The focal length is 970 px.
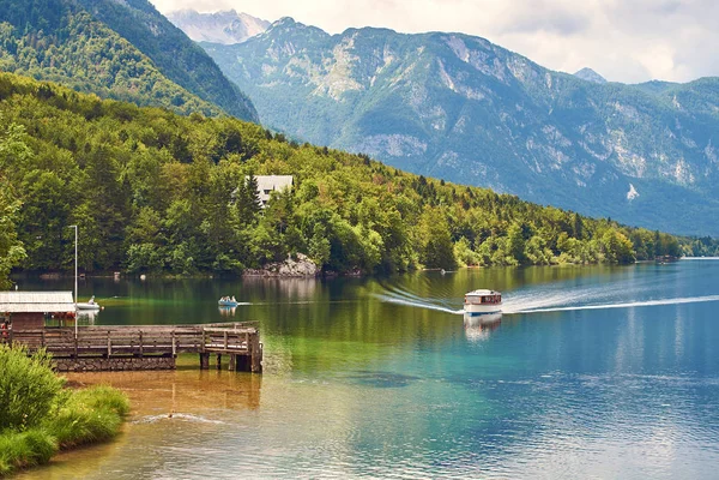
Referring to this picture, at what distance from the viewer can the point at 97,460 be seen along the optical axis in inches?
1880

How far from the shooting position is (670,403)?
67125mm

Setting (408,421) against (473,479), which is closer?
(473,479)

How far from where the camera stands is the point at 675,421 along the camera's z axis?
61.3 m

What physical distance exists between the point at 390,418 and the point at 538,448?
9701 millimetres

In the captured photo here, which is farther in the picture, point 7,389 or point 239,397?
point 239,397

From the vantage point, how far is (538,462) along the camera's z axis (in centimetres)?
5097

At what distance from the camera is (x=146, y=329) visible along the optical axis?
7331 centimetres

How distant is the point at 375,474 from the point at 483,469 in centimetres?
559

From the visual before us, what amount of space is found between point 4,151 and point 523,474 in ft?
145

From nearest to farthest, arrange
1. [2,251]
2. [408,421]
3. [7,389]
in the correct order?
[7,389]
[408,421]
[2,251]

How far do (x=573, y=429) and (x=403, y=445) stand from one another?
11820 millimetres

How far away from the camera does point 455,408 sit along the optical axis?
63.1 metres

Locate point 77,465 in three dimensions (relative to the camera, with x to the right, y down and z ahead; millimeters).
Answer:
(-13515, 10760, 46688)

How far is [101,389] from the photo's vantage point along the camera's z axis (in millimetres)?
57344

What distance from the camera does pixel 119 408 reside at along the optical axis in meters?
55.8

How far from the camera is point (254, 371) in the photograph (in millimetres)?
72625

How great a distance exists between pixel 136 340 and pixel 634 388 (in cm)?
3732

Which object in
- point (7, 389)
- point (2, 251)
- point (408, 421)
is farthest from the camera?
point (2, 251)

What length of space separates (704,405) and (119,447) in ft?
130

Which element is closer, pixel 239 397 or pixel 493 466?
pixel 493 466

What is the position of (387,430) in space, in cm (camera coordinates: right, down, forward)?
(163, 1098, 5638)

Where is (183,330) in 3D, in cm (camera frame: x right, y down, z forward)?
(-1312, 676, 7288)
